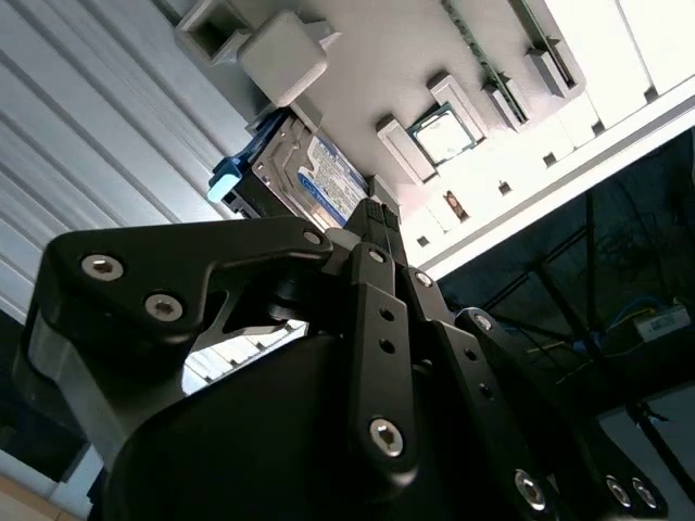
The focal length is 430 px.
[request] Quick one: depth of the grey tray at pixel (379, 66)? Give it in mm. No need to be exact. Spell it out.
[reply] three hundred millimetres
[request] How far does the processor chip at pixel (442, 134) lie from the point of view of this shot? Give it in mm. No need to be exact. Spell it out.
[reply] three hundred thirteen millimetres
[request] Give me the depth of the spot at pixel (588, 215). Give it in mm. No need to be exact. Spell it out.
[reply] one thousand one hundred eight millimetres
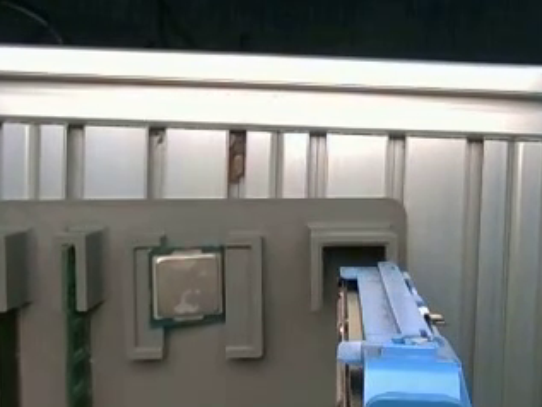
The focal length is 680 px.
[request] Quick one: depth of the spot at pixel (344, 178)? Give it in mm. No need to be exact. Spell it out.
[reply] three hundred thirty-eight millimetres
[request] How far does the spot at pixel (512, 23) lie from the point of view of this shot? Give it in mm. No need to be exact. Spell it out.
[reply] one thousand one hundred seventeen millimetres
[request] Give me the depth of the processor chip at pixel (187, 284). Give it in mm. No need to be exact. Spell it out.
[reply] three hundred thirty millimetres
